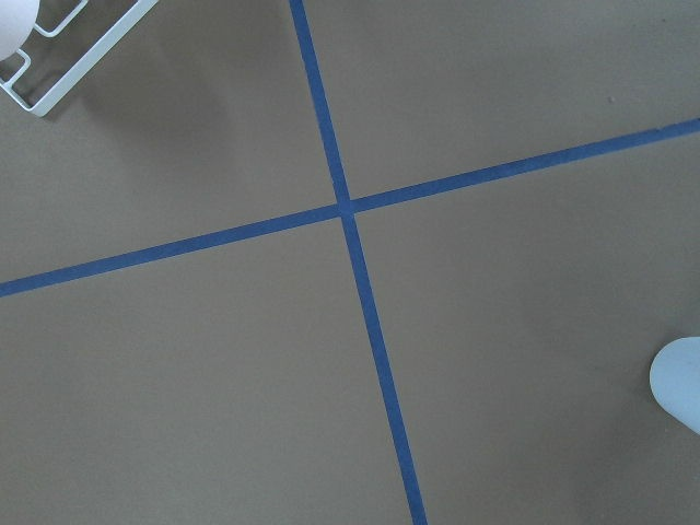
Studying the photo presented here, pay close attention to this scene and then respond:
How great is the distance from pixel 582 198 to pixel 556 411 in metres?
0.15

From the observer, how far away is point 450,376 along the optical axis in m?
0.37

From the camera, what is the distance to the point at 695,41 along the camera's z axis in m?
0.37

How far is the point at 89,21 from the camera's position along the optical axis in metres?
0.38

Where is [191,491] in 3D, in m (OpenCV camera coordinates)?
(-0.115, 0.164, 0.368)

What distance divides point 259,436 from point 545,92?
32.4cm

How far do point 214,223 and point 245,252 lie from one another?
3.1 cm

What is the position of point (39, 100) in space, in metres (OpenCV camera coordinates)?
(-0.227, -0.121, 0.371)

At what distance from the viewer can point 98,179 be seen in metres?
0.38

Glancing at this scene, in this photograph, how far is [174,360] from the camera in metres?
0.37

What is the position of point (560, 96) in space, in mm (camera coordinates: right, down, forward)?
(152, -122, 369)

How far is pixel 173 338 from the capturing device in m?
0.37

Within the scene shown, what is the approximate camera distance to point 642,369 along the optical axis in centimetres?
36.2

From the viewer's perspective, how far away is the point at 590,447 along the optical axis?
1.189 ft

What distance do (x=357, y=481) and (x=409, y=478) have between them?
3.8 centimetres

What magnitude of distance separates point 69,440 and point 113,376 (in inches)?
2.24

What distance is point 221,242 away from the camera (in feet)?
1.22

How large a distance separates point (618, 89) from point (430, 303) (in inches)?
8.14
